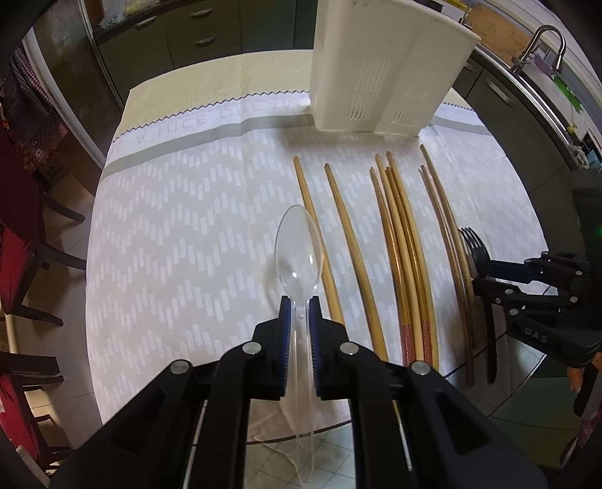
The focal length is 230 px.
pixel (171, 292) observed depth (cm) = 15.9
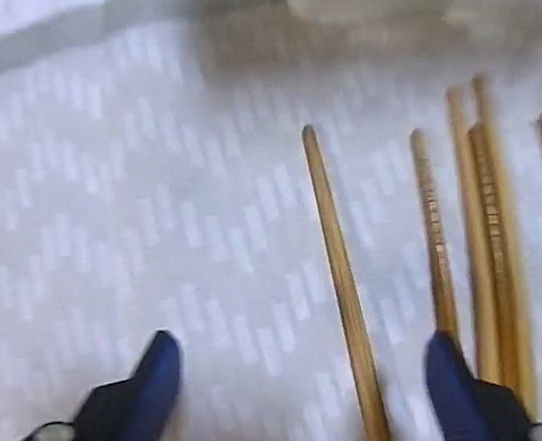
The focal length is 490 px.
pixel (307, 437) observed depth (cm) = 15.1
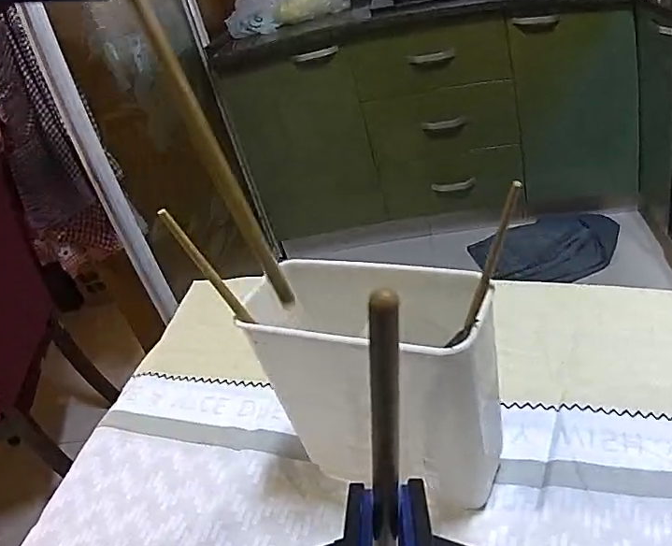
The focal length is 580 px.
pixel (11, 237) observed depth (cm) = 128.8
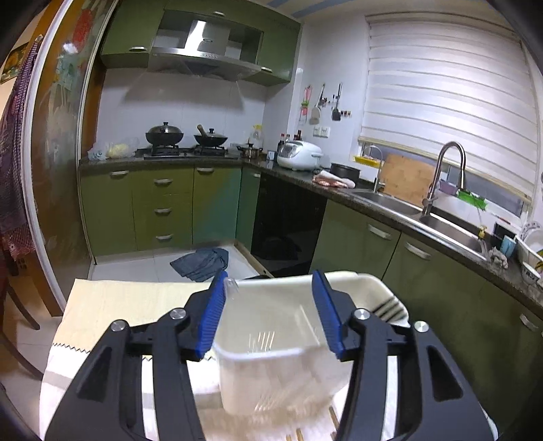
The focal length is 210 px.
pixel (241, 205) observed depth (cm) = 172.9
